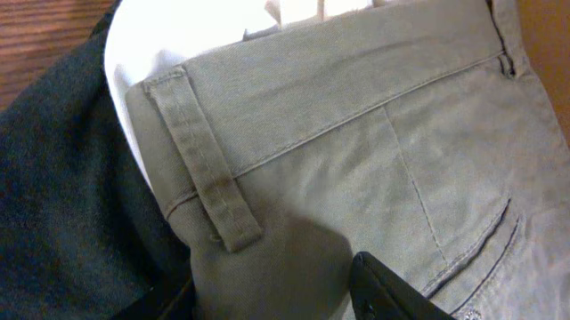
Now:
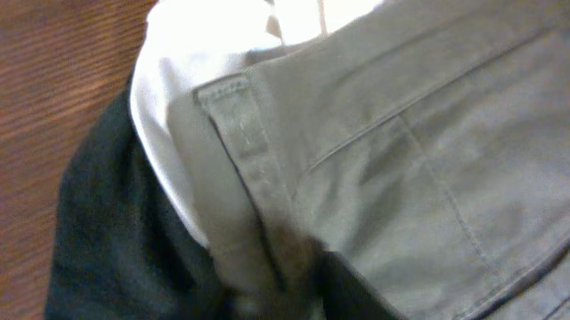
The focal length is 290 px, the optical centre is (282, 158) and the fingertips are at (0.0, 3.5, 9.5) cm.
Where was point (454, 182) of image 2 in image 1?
[419, 175]
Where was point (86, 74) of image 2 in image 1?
[31, 11]
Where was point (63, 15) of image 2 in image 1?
out of view
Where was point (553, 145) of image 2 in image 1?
[484, 154]
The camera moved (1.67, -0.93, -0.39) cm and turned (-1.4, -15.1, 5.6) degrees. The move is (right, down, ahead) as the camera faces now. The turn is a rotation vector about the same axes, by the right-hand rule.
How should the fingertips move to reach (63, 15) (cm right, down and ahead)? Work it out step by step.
In image 1: out of view, so can't triangulate
Estimated depth ~ 12.9 cm
Right of the camera ~ -9.9 cm
Down from the camera ~ -6.5 cm
From the fingertips = (right, down, depth) - fingertips = (-9.9, -6.5, 12.9) - (0.0, 3.5, 9.5) = (-9.9, -10.0, 3.4) cm
Between the fingers? no
